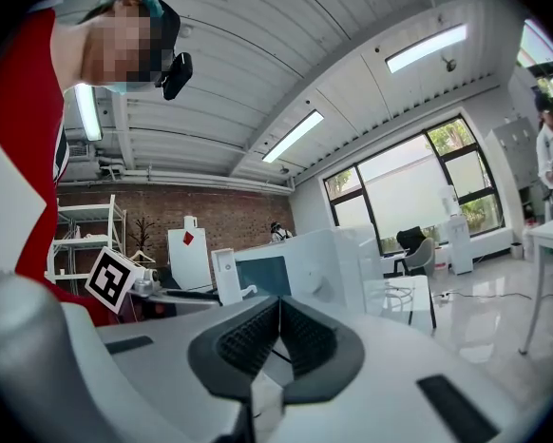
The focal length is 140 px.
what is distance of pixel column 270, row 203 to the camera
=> About 363 cm
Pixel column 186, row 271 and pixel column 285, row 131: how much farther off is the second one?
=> About 50 cm
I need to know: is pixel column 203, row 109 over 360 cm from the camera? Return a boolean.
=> False
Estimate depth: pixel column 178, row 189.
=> About 239 cm
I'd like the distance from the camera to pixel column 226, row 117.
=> About 170 cm
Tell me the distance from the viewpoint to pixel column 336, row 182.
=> About 325 cm
